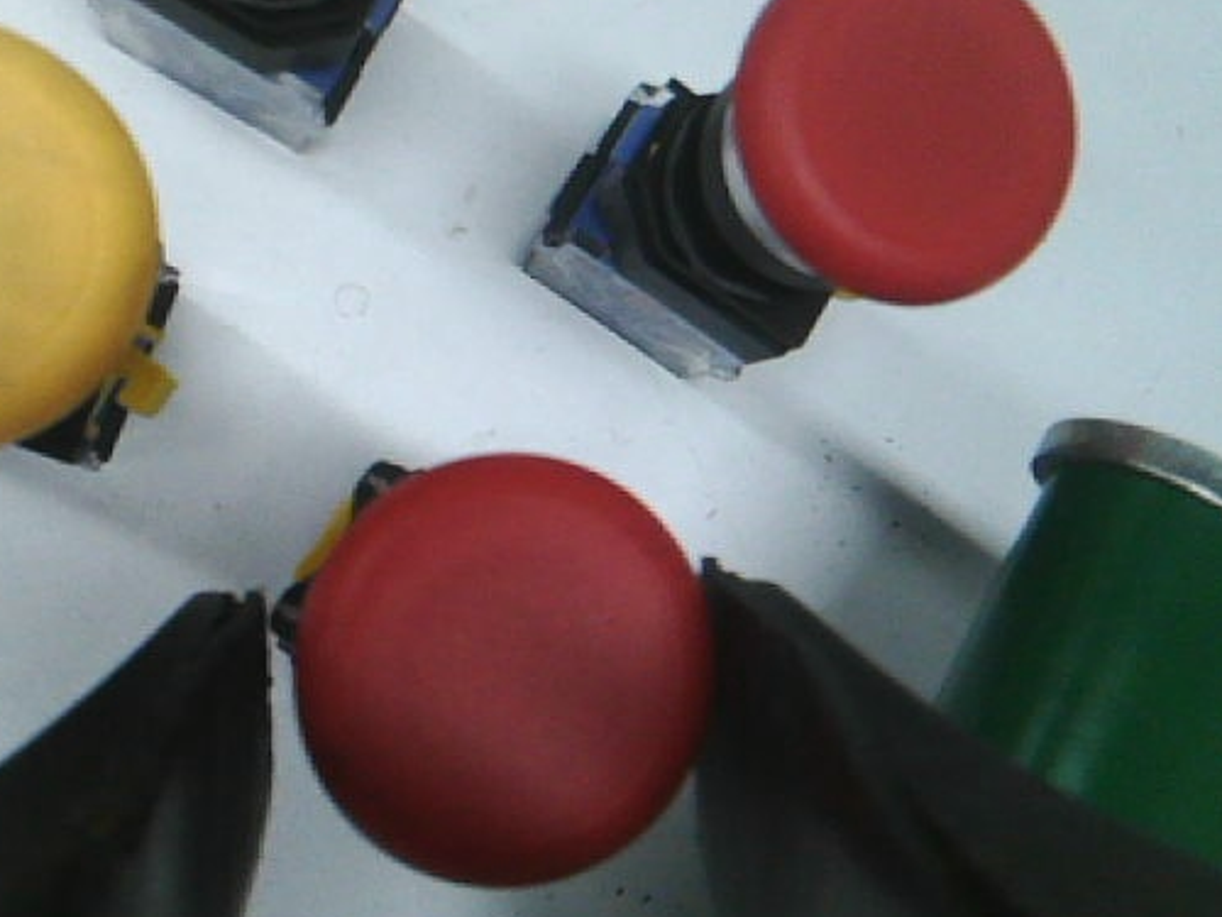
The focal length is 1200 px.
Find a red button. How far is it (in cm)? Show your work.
Pixel: (507, 632)
Edge pixels: (504, 456), (504, 883)
Size in pixels = 883 − 456 = 427 px
Physical size ≈ 3.9 cm
Depth = focal length × physical size ÷ size in pixels = 1200 × 3.9 ÷ 427 = 11.0 cm
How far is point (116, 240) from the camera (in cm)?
10.4
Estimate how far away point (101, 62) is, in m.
0.18
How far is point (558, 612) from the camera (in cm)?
11.0
